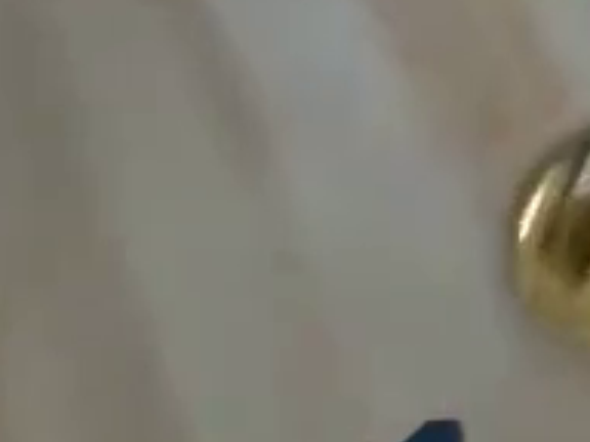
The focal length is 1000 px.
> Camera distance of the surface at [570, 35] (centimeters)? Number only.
29.0
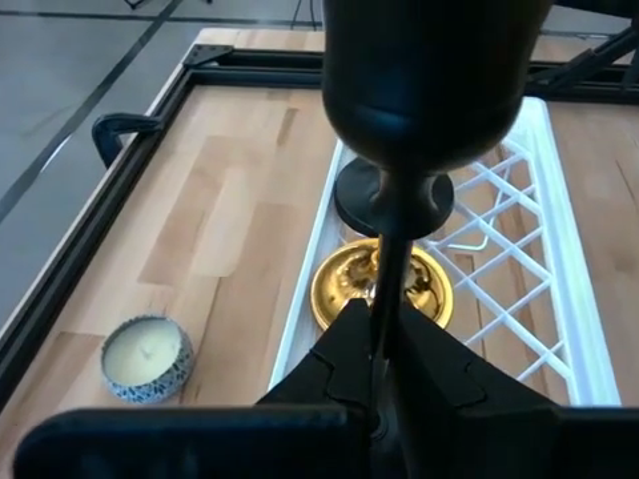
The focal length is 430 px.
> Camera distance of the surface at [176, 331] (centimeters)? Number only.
32.3
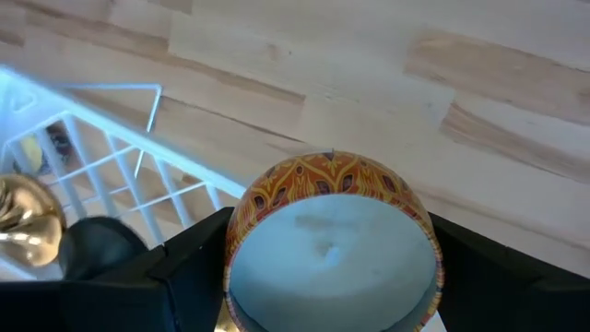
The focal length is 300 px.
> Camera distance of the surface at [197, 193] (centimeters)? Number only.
34.3
